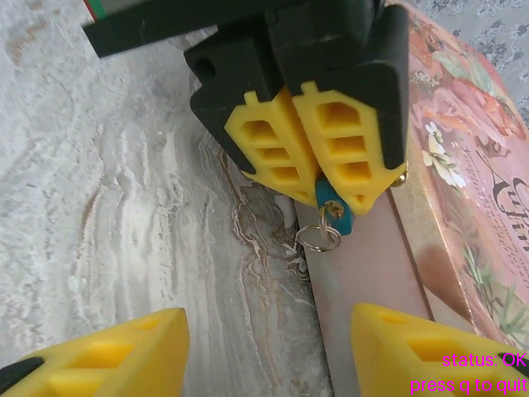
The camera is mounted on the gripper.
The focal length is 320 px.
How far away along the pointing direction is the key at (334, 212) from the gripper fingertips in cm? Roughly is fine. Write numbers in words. four centimetres
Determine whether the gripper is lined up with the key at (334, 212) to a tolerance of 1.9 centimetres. no
